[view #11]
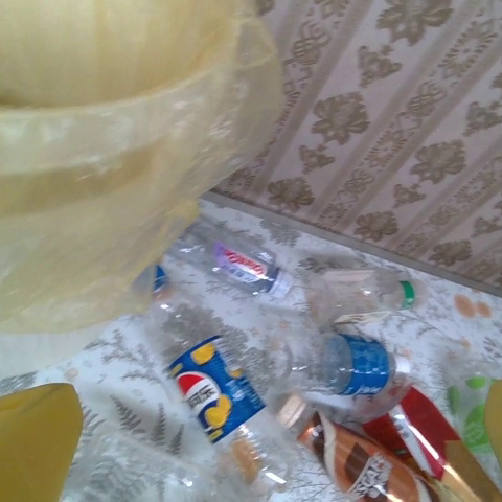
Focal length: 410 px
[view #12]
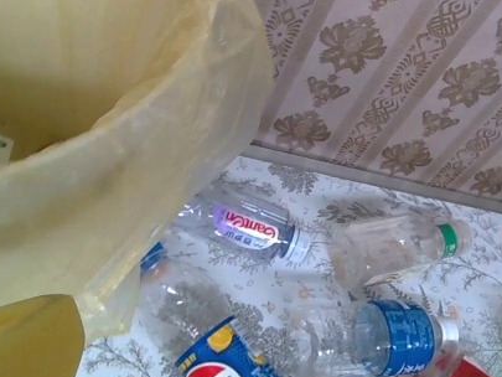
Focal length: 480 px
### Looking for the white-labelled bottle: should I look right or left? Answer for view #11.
right

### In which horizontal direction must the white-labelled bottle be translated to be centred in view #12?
left

